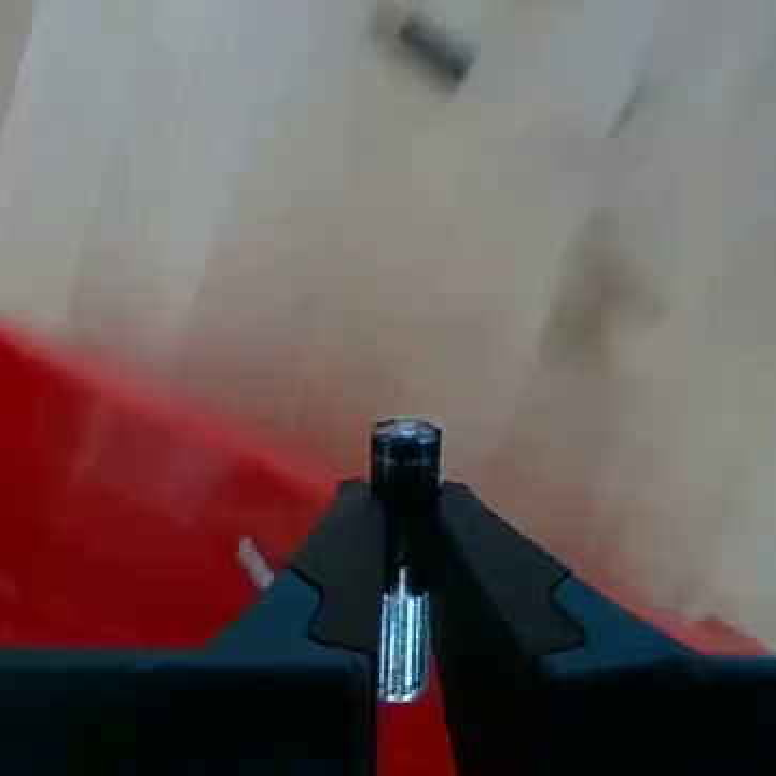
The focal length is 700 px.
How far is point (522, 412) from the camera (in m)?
0.290
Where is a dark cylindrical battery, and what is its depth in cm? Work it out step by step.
Location: (406, 440)
Edge pixels: (406, 419), (406, 570)
Apparent span = 570 - 419 = 151 px
True span ≈ 2.1 cm
Distance = focal length * true span / apparent span = 700 * 2.1 / 151 = 9.7 cm
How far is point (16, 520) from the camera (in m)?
0.295
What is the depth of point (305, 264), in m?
0.284
